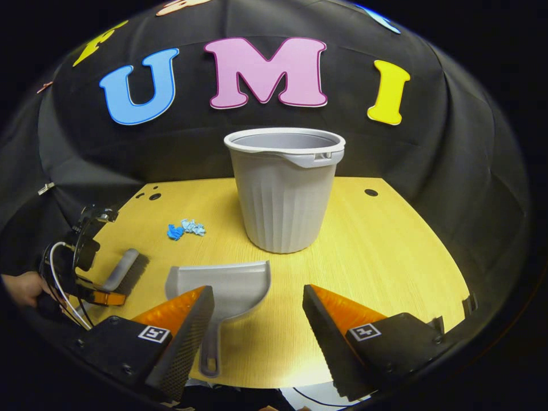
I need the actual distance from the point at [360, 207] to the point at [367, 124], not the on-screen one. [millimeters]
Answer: My estimate is 291 mm.
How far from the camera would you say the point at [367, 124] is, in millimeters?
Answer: Its depth is about 459 mm.
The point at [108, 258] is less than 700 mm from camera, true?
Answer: Yes
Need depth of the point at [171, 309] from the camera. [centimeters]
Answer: Roughly 8.8 cm.
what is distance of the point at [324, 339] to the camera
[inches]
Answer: Roughly 3.1 in from the viewpoint.
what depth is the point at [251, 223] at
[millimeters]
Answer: The camera is 351 mm from the point at [251, 223].
